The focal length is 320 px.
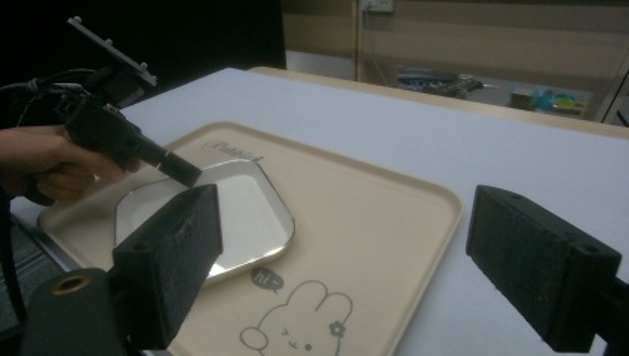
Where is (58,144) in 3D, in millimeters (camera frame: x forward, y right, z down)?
(287, -229, -30)

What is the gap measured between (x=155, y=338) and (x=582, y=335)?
91 millimetres

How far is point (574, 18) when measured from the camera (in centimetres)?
132.8

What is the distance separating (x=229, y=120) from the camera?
19.78 inches

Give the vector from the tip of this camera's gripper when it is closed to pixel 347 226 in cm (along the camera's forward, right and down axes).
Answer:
(20.1, 2.4, 4.1)

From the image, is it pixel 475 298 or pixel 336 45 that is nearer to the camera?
pixel 475 298

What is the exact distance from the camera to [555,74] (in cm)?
146.3

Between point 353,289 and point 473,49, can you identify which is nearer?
point 353,289

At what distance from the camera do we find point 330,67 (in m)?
1.907

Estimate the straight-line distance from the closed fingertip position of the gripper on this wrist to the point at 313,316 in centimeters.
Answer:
15.7

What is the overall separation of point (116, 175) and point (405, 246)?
288 mm

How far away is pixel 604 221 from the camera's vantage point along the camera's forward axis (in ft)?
1.006

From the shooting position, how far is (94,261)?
0.291m

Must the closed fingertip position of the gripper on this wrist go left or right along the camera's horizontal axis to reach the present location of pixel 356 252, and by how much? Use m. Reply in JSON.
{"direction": "right", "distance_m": 0.029}

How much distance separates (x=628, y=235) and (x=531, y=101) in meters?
2.213

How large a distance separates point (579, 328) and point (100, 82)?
1.213 ft

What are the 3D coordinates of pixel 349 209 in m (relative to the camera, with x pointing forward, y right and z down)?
(0.332, 0.036, 0.033)

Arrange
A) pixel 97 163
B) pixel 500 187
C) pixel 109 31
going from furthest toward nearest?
pixel 109 31 > pixel 500 187 > pixel 97 163

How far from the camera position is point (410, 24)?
1.593 metres

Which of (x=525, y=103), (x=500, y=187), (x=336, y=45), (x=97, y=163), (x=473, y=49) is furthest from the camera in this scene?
(x=525, y=103)

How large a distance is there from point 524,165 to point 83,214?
20.09 inches

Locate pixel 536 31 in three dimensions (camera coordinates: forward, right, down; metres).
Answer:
(1.400, 0.973, -0.639)

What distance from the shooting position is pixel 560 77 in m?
1.466

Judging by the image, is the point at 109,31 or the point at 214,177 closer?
the point at 214,177

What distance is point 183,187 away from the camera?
0.378 meters

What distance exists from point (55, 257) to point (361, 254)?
28.1 centimetres

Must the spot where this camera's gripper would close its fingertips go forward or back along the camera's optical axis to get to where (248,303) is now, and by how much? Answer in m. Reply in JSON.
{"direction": "forward", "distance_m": 0.137}
